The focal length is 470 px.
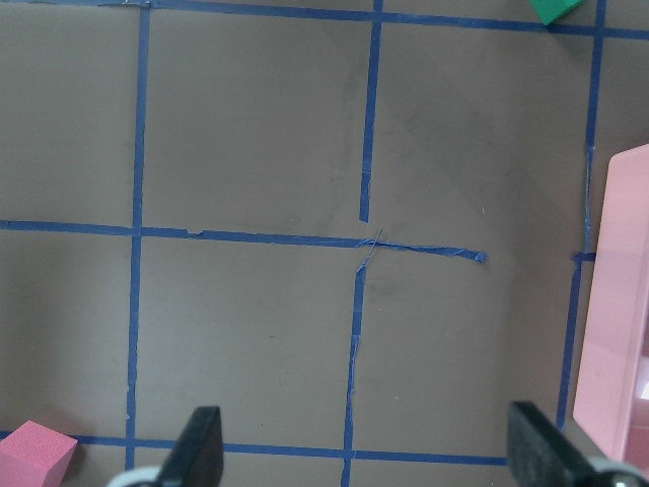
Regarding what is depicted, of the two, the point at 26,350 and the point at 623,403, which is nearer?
the point at 623,403

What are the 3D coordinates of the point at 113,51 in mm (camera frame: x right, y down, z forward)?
(-221, -202, 488)

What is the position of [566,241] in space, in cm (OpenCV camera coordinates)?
(26.1, -0.4, 50.9)

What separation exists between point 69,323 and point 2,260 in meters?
0.10

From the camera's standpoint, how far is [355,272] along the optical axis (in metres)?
0.51

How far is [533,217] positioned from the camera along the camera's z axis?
1.662ft

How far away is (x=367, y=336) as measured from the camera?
51.6 centimetres

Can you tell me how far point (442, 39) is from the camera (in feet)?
1.61

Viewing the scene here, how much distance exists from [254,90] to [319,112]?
7.2cm

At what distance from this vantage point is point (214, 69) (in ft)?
1.61

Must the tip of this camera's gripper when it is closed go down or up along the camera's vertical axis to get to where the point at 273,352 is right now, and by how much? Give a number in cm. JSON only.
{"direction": "down", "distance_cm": 6.0}

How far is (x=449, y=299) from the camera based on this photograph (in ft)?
1.69

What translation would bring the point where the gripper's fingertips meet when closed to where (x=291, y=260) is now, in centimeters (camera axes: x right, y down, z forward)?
(-4.9, -4.2, 34.8)

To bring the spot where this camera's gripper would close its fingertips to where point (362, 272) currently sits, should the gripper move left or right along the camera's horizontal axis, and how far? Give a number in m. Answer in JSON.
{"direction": "right", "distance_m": 0.028}

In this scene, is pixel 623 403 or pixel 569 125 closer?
pixel 623 403

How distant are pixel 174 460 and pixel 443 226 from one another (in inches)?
16.97

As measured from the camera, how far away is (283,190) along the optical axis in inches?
19.76

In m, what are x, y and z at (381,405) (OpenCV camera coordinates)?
(0.062, 0.178, 0.523)

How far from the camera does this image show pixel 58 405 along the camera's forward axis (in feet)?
1.71

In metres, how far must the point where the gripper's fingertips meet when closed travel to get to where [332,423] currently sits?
0.39

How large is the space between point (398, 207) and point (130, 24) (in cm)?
33.7

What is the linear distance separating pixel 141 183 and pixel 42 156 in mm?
108

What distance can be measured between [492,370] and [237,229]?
31.9 centimetres

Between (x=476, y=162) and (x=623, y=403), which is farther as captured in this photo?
(x=476, y=162)

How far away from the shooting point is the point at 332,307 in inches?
20.20
